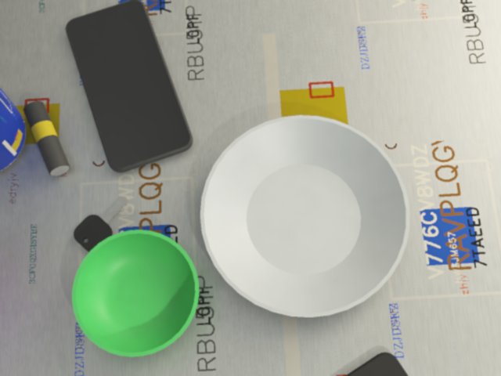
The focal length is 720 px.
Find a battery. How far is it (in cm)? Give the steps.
Location: (46, 139)
Edge pixels: (31, 102), (61, 173)
Apparent size = √((61 − 31)² + (173 − 102)²) = 77 px
Actual size ≈ 6.8 cm
Depth = focal length × actual size / apparent size = 720 × 6.8 / 77 = 63.6 cm
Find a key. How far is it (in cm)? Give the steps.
Location: (97, 226)
Edge pixels: (78, 241), (120, 210)
Apparent size = √((120 − 78)² + (241 − 210)²) = 52 px
Actual size ≈ 4.3 cm
Depth = focal length × actual size / apparent size = 720 × 4.3 / 52 = 59.5 cm
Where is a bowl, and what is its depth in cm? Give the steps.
Location: (135, 293)
Edge pixels: (81, 329), (189, 257)
Apparent size = √((189 − 81)² + (329 − 257)²) = 130 px
Actual size ≈ 9.7 cm
Depth = focal length × actual size / apparent size = 720 × 9.7 / 130 = 53.7 cm
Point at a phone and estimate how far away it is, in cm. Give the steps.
Location: (128, 86)
Edge pixels: (88, 98), (168, 72)
Apparent size = √((168 − 88)² + (98 − 72)²) = 84 px
Actual size ≈ 7.4 cm
Depth = focal length × actual size / apparent size = 720 × 7.4 / 84 = 63.4 cm
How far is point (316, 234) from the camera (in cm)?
58.8
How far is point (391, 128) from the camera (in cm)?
62.0
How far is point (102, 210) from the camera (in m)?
0.60
